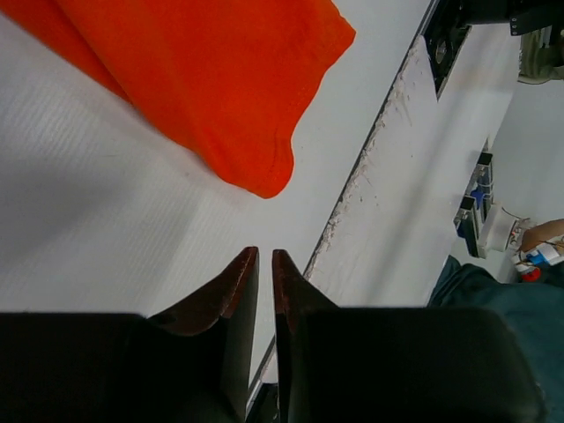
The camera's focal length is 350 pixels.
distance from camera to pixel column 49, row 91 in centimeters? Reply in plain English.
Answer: From the look of it, pixel column 49, row 91 is 13.8cm from the camera.
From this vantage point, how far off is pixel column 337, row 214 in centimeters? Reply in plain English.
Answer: Pixel column 337, row 214 is at a depth of 35.3cm.
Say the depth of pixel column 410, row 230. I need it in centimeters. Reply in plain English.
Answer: The z-distance from the camera to pixel column 410, row 230 is 54.7cm.
